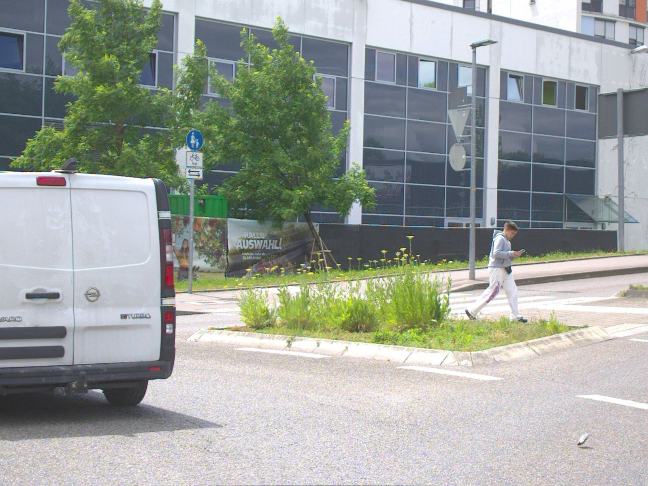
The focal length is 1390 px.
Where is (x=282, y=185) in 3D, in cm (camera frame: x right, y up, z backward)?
(-109, 152, -3674)

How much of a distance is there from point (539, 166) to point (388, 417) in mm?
46284

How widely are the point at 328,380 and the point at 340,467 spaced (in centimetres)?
508

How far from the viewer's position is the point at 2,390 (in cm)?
999

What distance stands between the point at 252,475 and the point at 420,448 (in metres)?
1.59

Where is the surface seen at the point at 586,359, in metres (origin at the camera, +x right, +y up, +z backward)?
(3.06, -1.35, -16.25)

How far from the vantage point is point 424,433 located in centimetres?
1038

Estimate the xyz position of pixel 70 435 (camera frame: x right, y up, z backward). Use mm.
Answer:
(-1850, -1397, -10108)

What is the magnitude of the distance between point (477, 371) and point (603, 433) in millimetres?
4466

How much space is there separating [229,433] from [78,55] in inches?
958

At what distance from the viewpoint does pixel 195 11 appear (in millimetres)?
43167

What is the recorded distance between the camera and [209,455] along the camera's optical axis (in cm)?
933

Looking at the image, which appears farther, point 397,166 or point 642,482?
point 397,166

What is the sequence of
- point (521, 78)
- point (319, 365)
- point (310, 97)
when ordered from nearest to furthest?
point (319, 365), point (310, 97), point (521, 78)

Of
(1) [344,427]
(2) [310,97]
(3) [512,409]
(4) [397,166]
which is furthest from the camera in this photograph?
(4) [397,166]

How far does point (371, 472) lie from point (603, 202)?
5355 cm

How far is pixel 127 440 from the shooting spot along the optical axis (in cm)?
992

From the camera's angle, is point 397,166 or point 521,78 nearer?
point 397,166

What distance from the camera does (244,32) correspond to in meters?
44.9

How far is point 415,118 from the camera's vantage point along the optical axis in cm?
5102

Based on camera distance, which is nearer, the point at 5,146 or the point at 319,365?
the point at 319,365

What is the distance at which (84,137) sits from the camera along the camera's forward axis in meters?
33.0

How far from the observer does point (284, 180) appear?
36934mm
